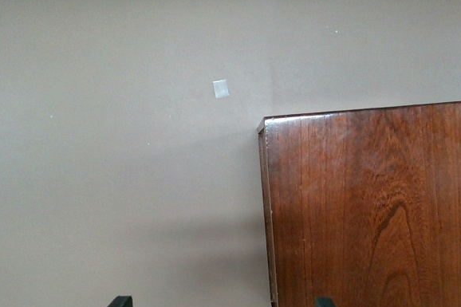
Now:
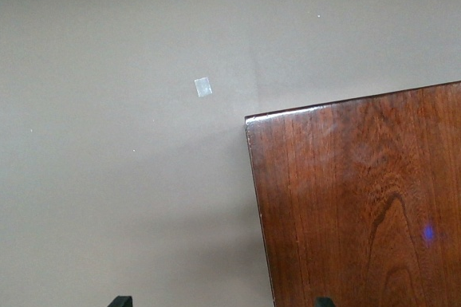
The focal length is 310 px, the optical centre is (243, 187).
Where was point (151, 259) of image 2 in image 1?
[155, 251]
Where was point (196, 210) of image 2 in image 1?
[203, 206]
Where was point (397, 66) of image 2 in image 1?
[407, 84]
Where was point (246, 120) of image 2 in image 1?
[264, 120]
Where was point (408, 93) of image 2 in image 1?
[419, 108]
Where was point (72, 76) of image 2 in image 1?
[95, 67]
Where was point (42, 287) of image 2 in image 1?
[45, 270]
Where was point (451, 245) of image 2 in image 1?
[450, 255]
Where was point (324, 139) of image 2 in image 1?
[337, 144]
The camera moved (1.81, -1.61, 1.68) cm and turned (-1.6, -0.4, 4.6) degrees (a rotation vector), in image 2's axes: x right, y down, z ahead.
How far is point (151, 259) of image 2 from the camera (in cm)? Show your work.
Same point in image 1: (155, 251)
Lens distortion: small
Corrected for the turn = (155, 251) rotated by (1.6, 0.4, -4.6) degrees = (163, 249)
Shift in x = 163 - 151 = 12 px
Pixels from centre = 163 - 243 = -80 px
Depth = (focal length * move right - pixels from centre * move ahead) / shift = (310 * 1.81 - (-80) * 1.68) / 12 = (561.1 - (-134.4)) / 12 = 695.5 / 12 = 58.0 cm
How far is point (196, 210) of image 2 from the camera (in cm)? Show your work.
Same point in image 1: (203, 206)
Lens distortion: small
Corrected for the turn = (203, 206) rotated by (1.6, 0.4, -4.6) degrees = (207, 200)
Shift in x = 207 - 196 = 11 px
Pixels from centre = 207 - 243 = -36 px
Depth = (focal length * move right - pixels from centre * move ahead) / shift = (310 * 1.81 - (-36) * 1.68) / 11 = (561.1 - (-60.48)) / 11 = 621.58 / 11 = 56.5 cm
